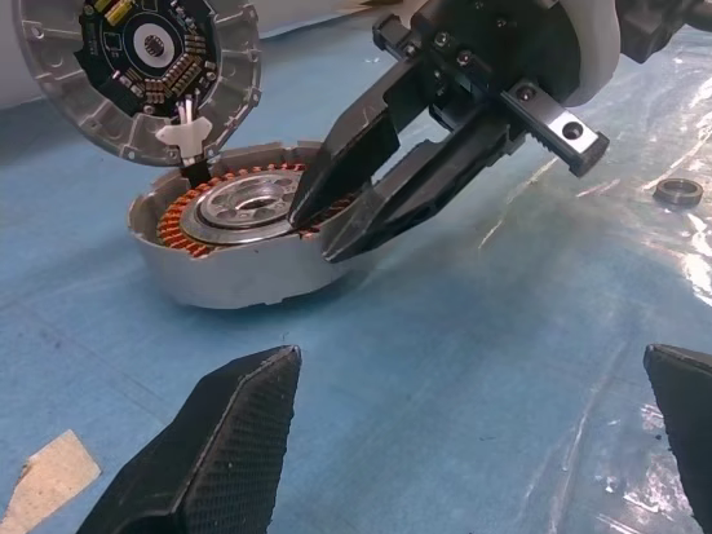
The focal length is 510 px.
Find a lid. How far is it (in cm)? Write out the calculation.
Pixel: (122, 65)
Edges: (39, 83), (259, 83)
Size in pixels = 259 - 39 = 220 px
True size ~ 7.4 cm
Depth = focal length * true size / size in pixels = 510 * 7.4 / 220 = 17.2 cm
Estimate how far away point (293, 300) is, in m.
0.22
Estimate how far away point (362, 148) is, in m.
0.18
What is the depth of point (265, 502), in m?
0.08
